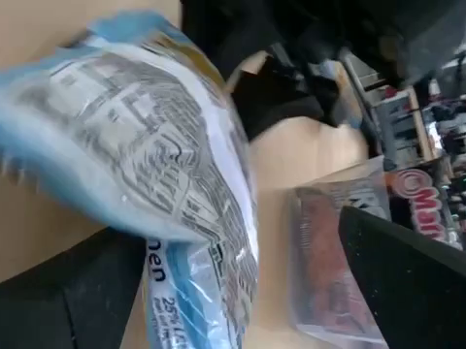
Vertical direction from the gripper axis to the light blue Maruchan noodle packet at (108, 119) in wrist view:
Up.
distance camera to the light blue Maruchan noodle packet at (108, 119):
8.6 centimeters.
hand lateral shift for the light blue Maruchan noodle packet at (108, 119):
3.9 centimeters to the left.
